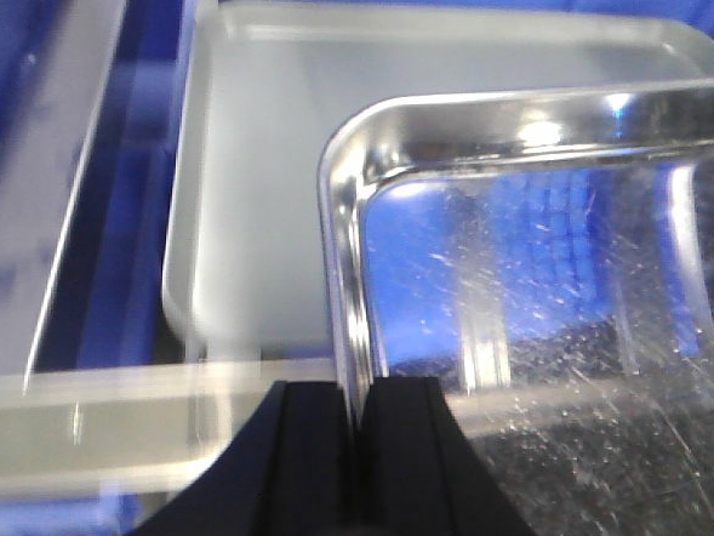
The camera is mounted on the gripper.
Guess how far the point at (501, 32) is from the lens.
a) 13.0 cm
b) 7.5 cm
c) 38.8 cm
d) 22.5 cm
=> c) 38.8 cm
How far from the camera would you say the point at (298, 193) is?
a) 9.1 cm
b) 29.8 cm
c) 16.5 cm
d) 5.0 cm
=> b) 29.8 cm
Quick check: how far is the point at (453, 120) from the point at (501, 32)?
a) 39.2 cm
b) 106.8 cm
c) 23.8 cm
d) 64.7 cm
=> c) 23.8 cm
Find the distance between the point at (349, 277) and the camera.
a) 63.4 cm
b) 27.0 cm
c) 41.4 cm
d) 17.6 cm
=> d) 17.6 cm
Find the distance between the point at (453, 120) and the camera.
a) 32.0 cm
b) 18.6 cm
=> b) 18.6 cm
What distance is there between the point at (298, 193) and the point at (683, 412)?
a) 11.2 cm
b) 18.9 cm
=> b) 18.9 cm
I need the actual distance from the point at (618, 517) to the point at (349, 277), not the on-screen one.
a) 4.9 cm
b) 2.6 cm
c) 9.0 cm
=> c) 9.0 cm
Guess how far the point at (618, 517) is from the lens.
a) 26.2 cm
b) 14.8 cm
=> b) 14.8 cm
